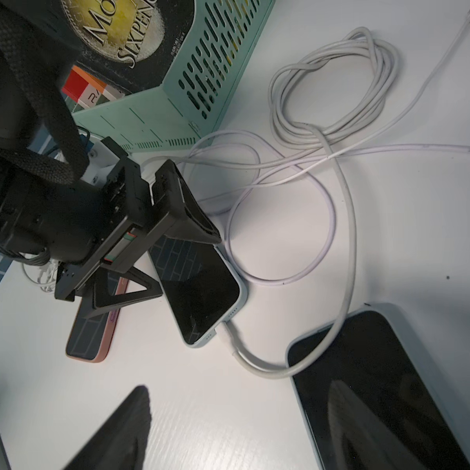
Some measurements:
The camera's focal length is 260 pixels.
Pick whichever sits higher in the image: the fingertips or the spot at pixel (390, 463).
The fingertips
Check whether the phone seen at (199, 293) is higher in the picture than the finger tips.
Yes
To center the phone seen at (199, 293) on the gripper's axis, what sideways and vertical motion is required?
1.3 inches to the left; 2.6 inches down
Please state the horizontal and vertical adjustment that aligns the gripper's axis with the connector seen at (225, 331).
0.2 inches to the left; 3.0 inches down
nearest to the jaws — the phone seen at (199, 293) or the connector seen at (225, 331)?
The connector
